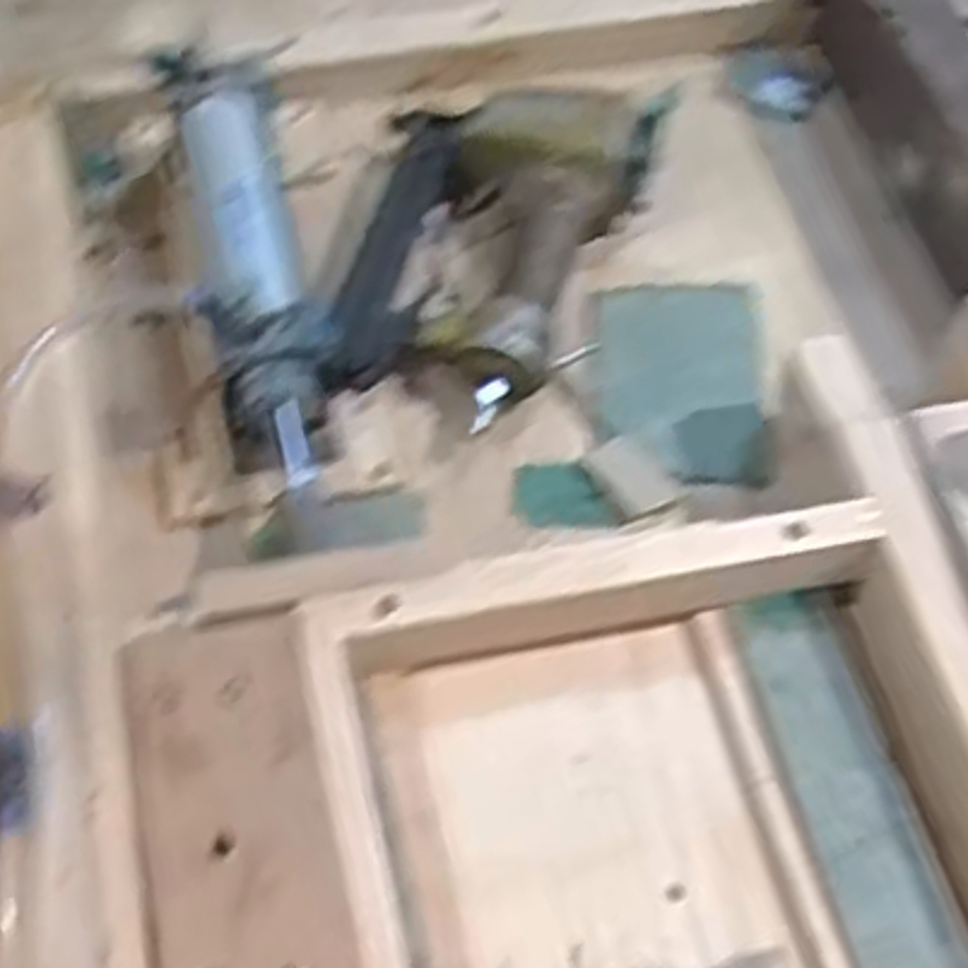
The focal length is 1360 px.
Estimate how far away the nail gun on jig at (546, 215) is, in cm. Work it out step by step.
Edges: (327, 389), (666, 96)
True size ≈ 25.0 cm
Apparent size = √((666 − 327)² + (389 − 96)²) = 448 px
Distance = focal length × true size ÷ apparent size = 1360 × 25.0 ÷ 448 = 75.9 cm
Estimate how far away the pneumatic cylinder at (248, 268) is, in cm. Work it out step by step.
Edges: (195, 46), (292, 492)
True size ≈ 24.4 cm
Apparent size = √((292 − 195)² + (492 − 46)²) = 456 px
Distance = focal length × true size ÷ apparent size = 1360 × 24.4 ÷ 456 = 72.8 cm
